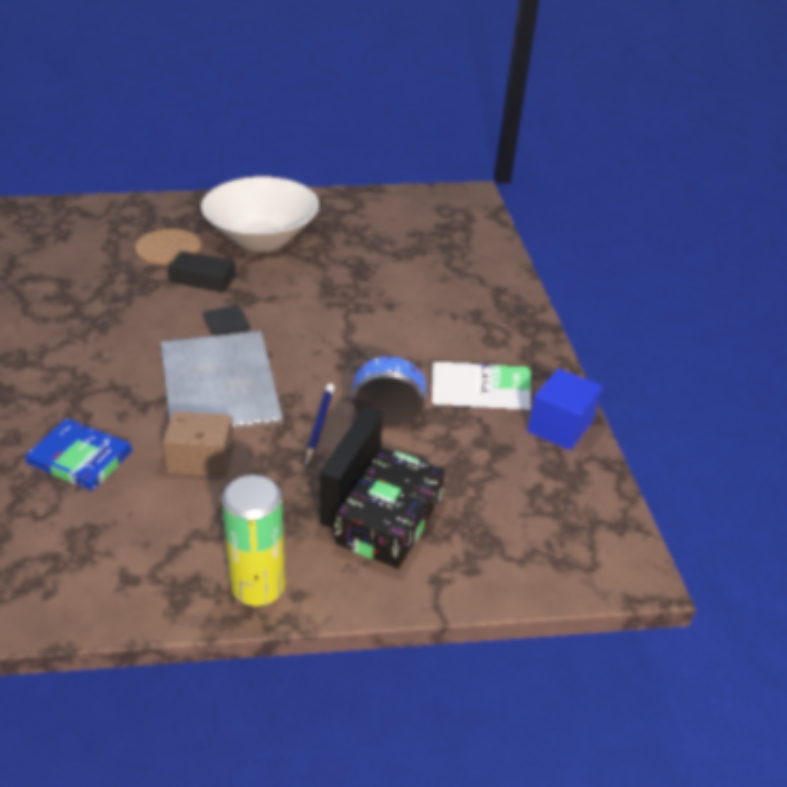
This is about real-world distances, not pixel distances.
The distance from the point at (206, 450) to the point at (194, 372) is 7 in.
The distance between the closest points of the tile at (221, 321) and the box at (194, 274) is 2 in.
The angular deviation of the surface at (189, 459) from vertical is 0 degrees.
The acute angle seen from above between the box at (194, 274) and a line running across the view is 15 degrees.
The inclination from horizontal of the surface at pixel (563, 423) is 90 degrees.
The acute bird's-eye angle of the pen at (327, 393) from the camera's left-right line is 82 degrees.
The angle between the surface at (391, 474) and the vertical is 90 degrees.
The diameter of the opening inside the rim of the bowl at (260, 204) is 7 in.
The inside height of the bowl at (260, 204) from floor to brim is 2 in.
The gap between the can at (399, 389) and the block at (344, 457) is 2 in.
